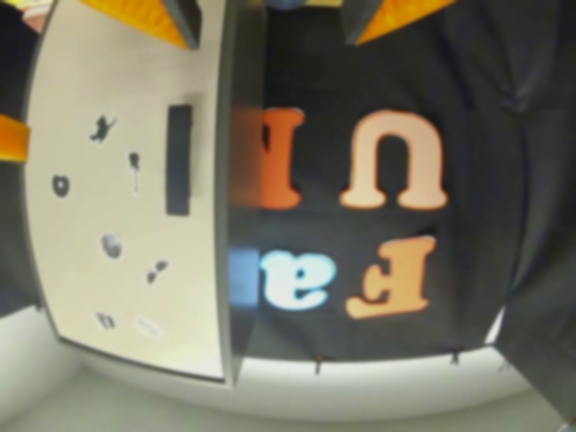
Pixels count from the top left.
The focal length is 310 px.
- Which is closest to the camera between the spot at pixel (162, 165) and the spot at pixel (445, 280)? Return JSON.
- {"result": "spot at pixel (162, 165)"}
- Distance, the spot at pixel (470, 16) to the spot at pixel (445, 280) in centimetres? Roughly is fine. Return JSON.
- {"result_cm": 102}
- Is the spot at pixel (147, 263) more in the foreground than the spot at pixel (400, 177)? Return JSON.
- {"result": true}
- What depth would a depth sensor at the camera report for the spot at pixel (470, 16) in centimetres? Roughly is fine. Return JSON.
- {"result_cm": 64}
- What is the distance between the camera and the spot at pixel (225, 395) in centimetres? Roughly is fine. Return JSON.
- {"result_cm": 130}
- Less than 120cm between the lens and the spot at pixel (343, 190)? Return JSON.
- {"result": true}
